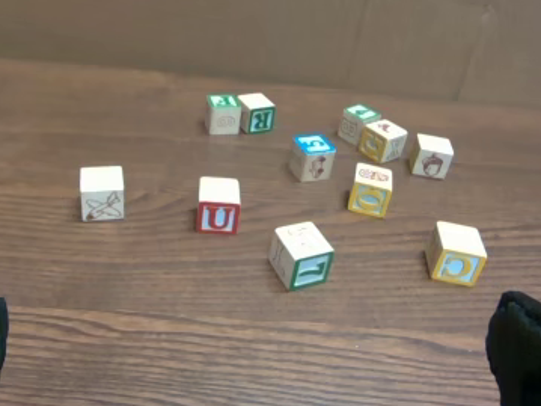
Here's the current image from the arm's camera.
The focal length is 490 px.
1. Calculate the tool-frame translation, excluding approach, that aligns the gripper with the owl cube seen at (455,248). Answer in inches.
6.0 inches right; 5.3 inches down
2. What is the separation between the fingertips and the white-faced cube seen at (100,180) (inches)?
10.8 inches
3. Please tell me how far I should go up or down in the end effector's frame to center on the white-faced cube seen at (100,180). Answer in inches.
4.2 inches down
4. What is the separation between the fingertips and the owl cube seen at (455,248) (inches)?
11.1 inches
